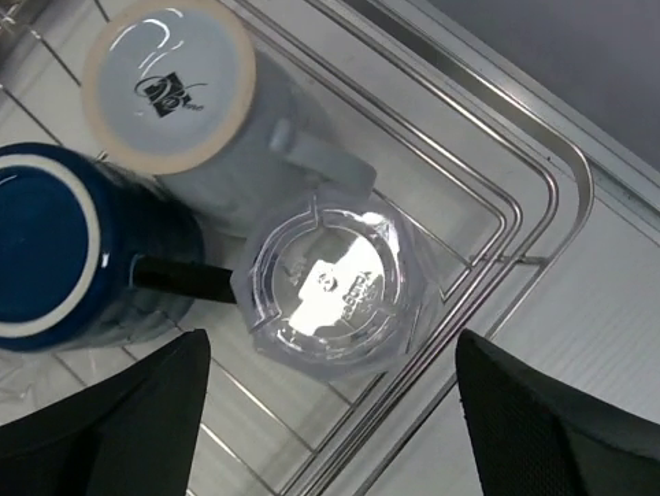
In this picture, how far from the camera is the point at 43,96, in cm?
34 cm
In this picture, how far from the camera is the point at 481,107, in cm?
29 cm
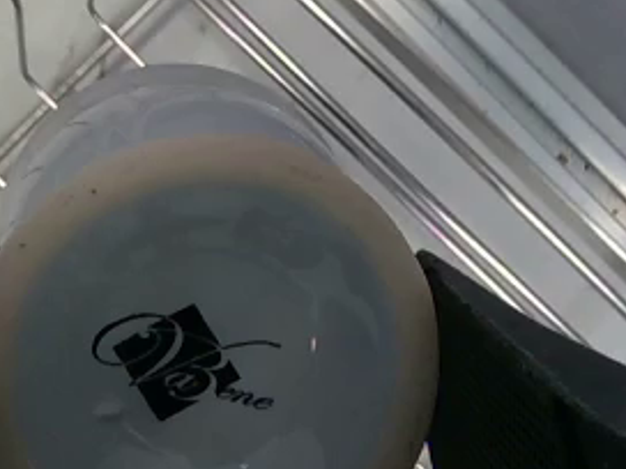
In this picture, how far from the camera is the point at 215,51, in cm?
31 cm
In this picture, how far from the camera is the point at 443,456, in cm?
13 cm
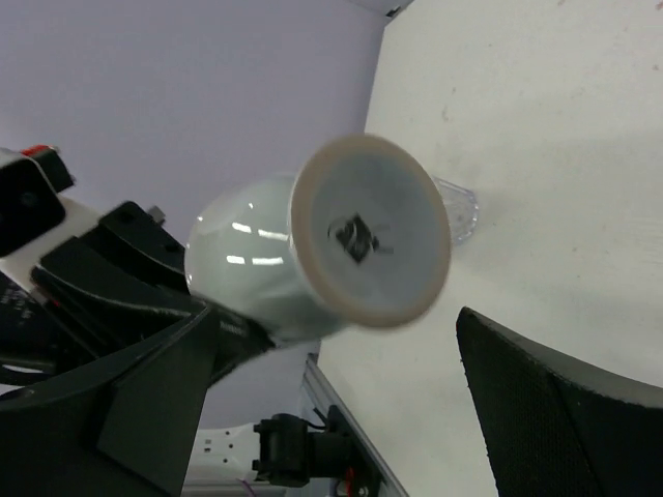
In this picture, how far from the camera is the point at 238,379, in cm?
85 cm
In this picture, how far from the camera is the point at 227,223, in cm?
16 cm
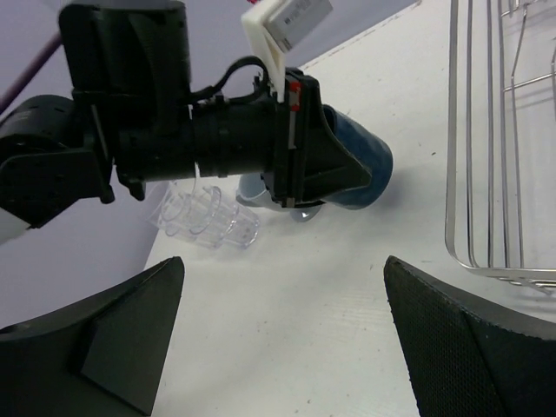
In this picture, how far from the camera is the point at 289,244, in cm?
49 cm
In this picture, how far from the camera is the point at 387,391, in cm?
31 cm
